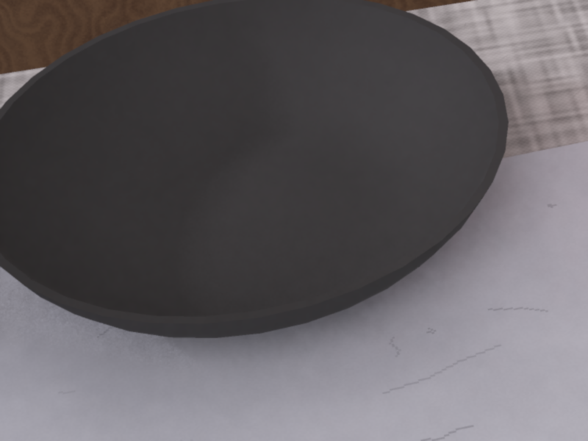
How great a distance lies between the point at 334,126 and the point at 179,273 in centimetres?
8.5

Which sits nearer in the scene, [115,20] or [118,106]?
[118,106]

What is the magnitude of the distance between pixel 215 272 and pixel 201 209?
3.3 centimetres

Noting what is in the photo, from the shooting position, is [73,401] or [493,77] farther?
[493,77]

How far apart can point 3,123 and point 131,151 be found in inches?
1.87

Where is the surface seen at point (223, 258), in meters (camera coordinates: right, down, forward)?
(-0.022, 0.012, 0.551)

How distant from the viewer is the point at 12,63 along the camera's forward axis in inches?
39.31

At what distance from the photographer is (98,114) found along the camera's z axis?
59.8 centimetres

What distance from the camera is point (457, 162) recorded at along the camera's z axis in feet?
1.809

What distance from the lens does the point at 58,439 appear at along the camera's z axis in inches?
19.80

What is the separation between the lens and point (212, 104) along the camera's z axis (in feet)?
1.996

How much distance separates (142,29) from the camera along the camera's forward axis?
0.608 m

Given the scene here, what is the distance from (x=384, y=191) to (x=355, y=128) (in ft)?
0.112

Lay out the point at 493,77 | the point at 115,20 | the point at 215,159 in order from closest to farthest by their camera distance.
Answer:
the point at 493,77 < the point at 215,159 < the point at 115,20

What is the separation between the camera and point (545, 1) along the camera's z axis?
652mm

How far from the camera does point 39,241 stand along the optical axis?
1.807 feet

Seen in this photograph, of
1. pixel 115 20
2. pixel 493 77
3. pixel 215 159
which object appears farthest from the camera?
pixel 115 20

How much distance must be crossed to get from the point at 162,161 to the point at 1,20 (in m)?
0.413

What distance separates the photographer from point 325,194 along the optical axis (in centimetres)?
57.0

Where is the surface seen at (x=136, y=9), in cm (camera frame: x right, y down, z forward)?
(-9.0, -12.0, 98.3)

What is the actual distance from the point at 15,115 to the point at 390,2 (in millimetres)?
450

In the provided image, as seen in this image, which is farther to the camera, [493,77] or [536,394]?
[493,77]

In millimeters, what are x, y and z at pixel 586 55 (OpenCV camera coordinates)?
(105, -59, 621)
